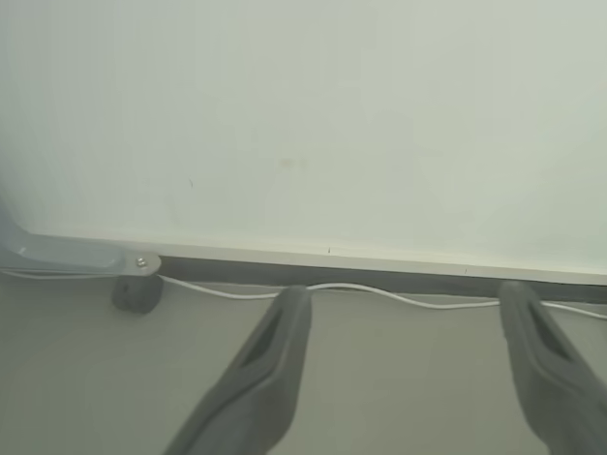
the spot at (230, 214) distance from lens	698mm
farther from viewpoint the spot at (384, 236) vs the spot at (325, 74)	The spot at (384, 236)
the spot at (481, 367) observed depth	622mm
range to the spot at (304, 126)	600mm
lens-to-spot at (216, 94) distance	588mm
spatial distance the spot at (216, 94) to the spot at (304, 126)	104mm
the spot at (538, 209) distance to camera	633mm
